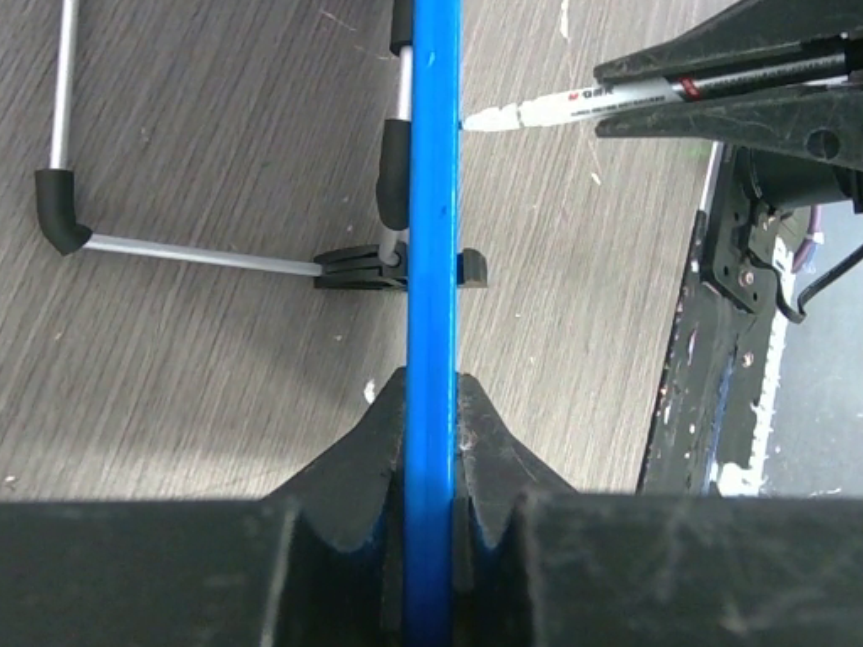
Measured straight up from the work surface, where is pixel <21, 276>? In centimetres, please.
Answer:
0.0
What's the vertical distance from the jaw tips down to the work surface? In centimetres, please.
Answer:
13.4
